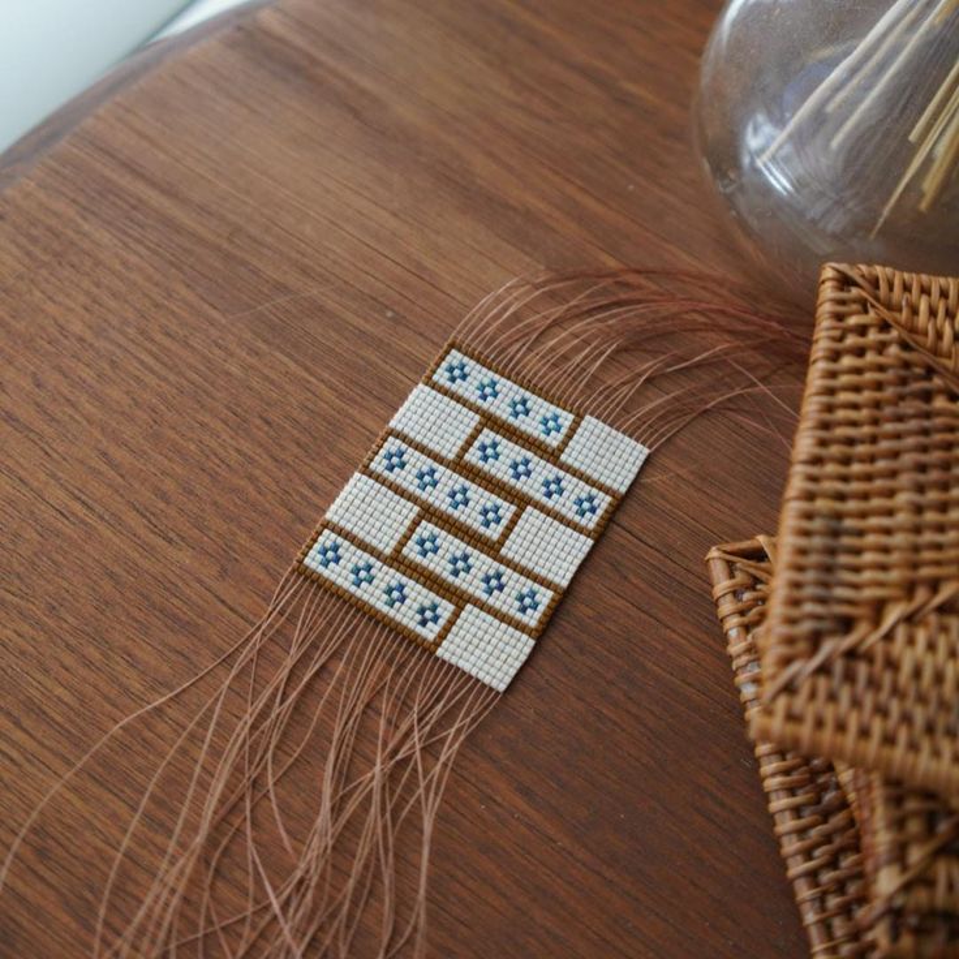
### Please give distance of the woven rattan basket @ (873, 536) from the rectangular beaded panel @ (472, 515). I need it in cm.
Around 11.6cm

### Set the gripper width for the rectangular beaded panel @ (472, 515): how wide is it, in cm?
Around 6.2cm

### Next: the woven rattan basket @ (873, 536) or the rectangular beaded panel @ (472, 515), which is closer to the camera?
The woven rattan basket

